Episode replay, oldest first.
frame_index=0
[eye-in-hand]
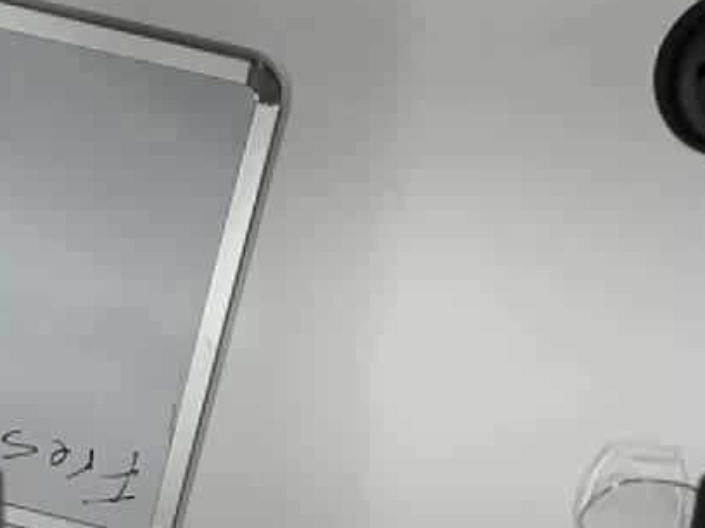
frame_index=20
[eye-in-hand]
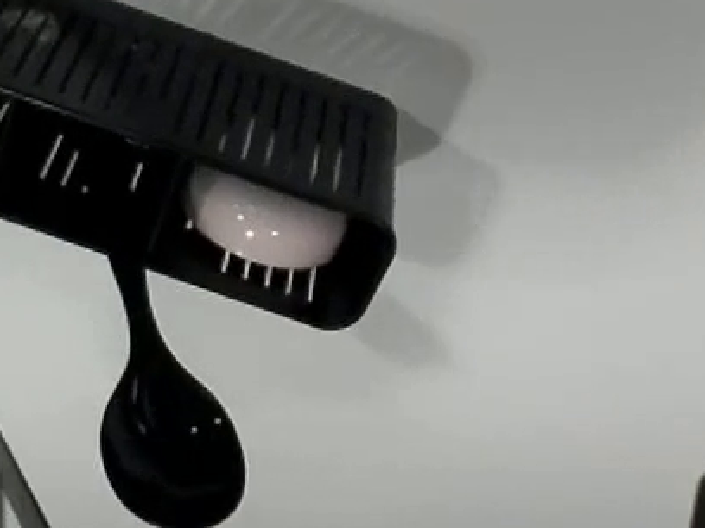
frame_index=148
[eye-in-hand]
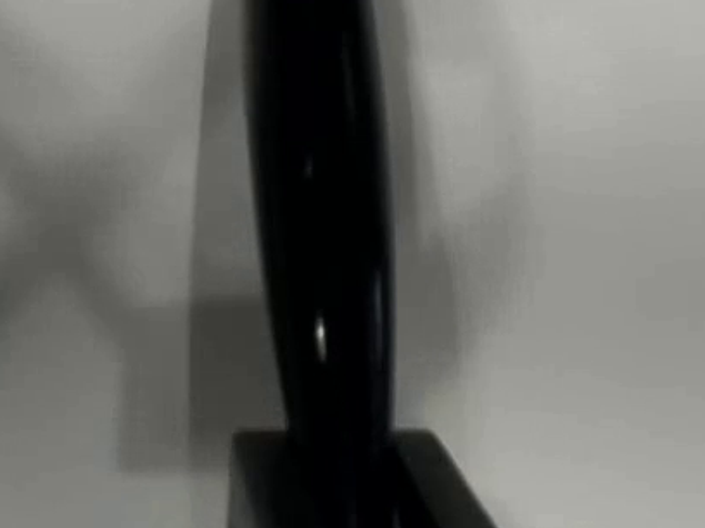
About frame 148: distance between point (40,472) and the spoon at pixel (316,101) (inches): 3.4
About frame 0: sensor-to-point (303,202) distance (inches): 25.8
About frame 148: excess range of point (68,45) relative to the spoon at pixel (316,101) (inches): 2.0
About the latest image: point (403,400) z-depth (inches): 8.8
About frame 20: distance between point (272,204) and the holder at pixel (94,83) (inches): 3.7
